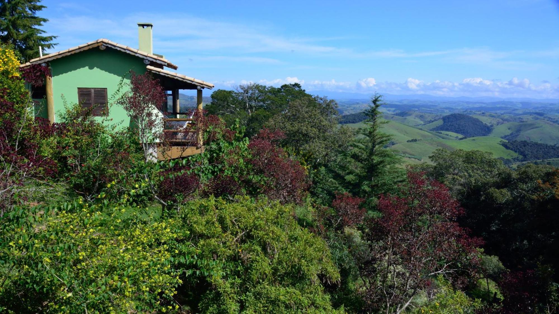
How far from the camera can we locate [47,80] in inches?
561

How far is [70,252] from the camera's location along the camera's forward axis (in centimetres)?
548

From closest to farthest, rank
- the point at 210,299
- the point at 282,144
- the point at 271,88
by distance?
the point at 210,299 → the point at 282,144 → the point at 271,88

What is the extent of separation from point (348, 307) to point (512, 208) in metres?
23.1

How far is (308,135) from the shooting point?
29016mm

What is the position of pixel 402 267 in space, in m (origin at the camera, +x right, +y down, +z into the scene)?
(3.86, 3.47, 10.98)

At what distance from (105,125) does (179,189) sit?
6628 millimetres

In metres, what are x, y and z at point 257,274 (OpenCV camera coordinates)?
(-0.46, 2.46, 7.32)

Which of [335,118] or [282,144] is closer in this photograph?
[282,144]

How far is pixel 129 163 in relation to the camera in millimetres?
11352

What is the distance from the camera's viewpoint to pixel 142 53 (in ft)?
47.4

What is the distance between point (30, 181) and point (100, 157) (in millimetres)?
2815

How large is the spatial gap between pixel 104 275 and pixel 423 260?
7898mm

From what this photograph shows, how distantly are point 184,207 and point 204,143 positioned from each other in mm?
3194

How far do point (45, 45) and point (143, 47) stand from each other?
18.2 meters

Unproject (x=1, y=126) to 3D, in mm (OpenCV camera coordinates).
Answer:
(-8709, -956, 10969)

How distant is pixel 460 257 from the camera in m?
12.6

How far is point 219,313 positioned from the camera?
716 centimetres

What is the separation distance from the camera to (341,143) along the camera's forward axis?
1268 inches

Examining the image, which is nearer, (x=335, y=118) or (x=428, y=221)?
(x=428, y=221)

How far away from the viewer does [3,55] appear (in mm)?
13414

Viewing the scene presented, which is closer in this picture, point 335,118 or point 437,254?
point 437,254

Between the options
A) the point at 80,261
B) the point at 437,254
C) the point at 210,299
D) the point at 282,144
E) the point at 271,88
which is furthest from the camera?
the point at 271,88
